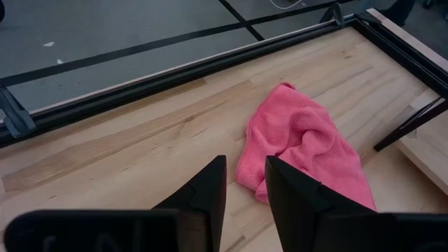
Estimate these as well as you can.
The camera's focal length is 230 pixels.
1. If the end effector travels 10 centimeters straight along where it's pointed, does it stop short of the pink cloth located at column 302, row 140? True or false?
true
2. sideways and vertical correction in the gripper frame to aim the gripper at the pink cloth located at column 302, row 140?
right by 0.105 meters, down by 0.080 meters
